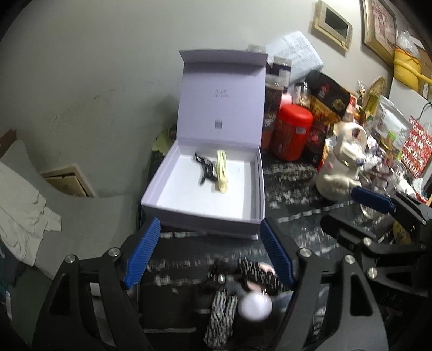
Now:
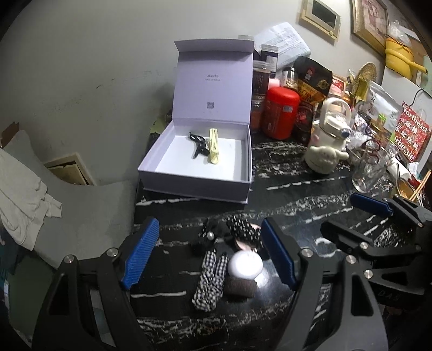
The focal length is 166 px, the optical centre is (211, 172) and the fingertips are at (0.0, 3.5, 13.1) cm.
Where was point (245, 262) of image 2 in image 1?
[256, 302]
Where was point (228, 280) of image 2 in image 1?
[238, 321]
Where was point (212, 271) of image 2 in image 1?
[222, 311]
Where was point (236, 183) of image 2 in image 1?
[246, 223]
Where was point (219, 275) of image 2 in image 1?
[229, 314]
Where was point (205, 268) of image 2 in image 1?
[215, 308]
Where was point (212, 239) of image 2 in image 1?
[223, 283]
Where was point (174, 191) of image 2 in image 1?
[180, 224]
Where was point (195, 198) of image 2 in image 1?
[203, 233]
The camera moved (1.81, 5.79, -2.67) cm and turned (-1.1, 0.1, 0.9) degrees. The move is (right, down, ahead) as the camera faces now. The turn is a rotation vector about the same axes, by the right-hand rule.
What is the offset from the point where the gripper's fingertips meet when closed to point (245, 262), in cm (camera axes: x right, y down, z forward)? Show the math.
Same point in image 1: (256, 302)
Lens distortion: too large to triangulate
Depth by eye ≈ 20.7 cm
Right of the camera ≈ 4.9 cm
Down from the camera ≈ 12.6 cm
Offset = (right, down, depth) − fingertips = (4.9, 12.6, 20.7) − (0.0, 3.5, 13.1) = (4.9, 9.1, 7.6) cm
Between the fingers? no
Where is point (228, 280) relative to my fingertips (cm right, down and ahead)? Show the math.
Same point in image 1: (238, 321)
Lens distortion: too large to triangulate
Depth by eye ≈ 18.9 cm
Right of the camera ≈ 2.3 cm
Down from the camera ≈ 14.6 cm
Offset = (right, down, depth) − fingertips = (2.3, 14.6, 18.9) − (0.0, 3.5, 13.1) = (2.3, 11.1, 5.8) cm
Between the fingers? no
